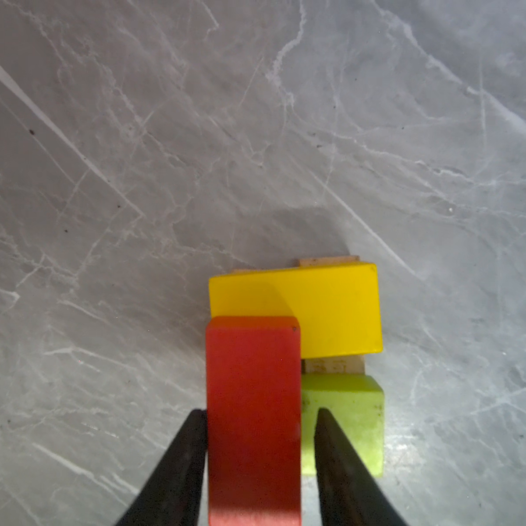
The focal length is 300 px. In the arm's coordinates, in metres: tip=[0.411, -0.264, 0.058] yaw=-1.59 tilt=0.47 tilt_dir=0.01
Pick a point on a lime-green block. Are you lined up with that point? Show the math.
Lime-green block: pixel (351, 395)
Spot straight below the gripper: (258, 428)
Gap right in the picture ≈ 0.034 m
Gap up in the picture ≈ 0.005 m
Picture right, in the arm's axes = (cos(yaw), sin(yaw)) = (cos(-1.59), sin(-1.59)) = (-0.019, -1.000)
Picture up, in the arm's axes = (-sin(yaw), cos(yaw)) = (1.000, -0.019)
Move = gap right × picture right + gap up × picture up = 0.034 × (-0.019, -1.000) + 0.005 × (1.000, -0.019) = (0.004, -0.034) m
Goal = tip + move = (0.411, -0.264) + (0.004, -0.034) = (0.415, -0.298) m
Length of the move = √(0.004² + (-0.034)²) = 0.034 m
Lined up (within 0.02 m)? 0.034 ≥ 0.02, so no
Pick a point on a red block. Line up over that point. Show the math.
Red block: pixel (251, 344)
Spot straight below the gripper: (258, 428)
Gap right in the picture ≈ -0.002 m
Gap up in the picture ≈ 0.027 m
Picture right, in the arm's axes = (cos(yaw), sin(yaw)) = (cos(-1.59), sin(-1.59)) = (-0.019, -1.000)
Picture up, in the arm's axes = (-sin(yaw), cos(yaw)) = (1.000, -0.019)
Move = gap right × picture right + gap up × picture up = -0.002 × (-0.019, -1.000) + 0.027 × (1.000, -0.019) = (0.027, 0.001) m
Goal = tip + move = (0.411, -0.264) + (0.027, 0.001) = (0.438, -0.263) m
Length of the move = √(0.027² + 0.001²) = 0.027 m
Lined up before the move (within 0.02 m)? 0.027 ≥ 0.02, so no
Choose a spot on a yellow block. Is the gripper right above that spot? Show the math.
Yellow block: pixel (330, 296)
Spot straight below the gripper: (258, 428)
Gap right in the picture ≈ 0.026 m
Gap up in the picture ≈ 0.038 m
Picture right, in the arm's axes = (cos(yaw), sin(yaw)) = (cos(-1.59), sin(-1.59)) = (-0.019, -1.000)
Picture up, in the arm's axes = (-sin(yaw), cos(yaw)) = (1.000, -0.019)
Move = gap right × picture right + gap up × picture up = 0.026 × (-0.019, -1.000) + 0.038 × (1.000, -0.019) = (0.038, -0.027) m
Goal = tip + move = (0.411, -0.264) + (0.038, -0.027) = (0.449, -0.291) m
Length of the move = √(0.038² + (-0.027)²) = 0.047 m
Lined up (within 0.02 m)? 0.047 ≥ 0.02, so no
